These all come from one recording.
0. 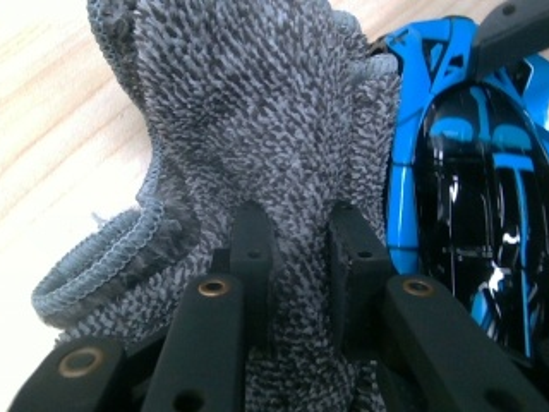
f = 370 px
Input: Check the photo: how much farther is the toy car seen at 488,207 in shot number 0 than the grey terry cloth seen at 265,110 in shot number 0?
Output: 24 mm
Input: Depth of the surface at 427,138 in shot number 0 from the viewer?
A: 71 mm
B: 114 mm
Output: B
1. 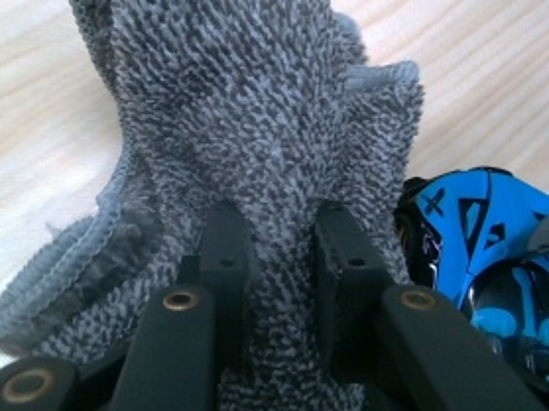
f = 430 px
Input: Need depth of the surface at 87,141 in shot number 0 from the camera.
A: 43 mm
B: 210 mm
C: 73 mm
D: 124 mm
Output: D
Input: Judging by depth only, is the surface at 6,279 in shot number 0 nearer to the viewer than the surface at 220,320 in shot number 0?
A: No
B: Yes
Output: A
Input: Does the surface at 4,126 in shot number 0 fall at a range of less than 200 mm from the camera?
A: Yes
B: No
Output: A
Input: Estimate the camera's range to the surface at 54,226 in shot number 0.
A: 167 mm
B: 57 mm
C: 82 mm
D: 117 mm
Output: D
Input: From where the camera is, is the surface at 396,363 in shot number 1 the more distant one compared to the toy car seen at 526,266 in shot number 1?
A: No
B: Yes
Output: A
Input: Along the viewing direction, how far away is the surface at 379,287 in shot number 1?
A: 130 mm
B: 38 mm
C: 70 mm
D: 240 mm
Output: C
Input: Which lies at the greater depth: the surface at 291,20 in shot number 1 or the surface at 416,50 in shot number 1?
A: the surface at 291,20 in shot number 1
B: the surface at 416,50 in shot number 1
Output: B
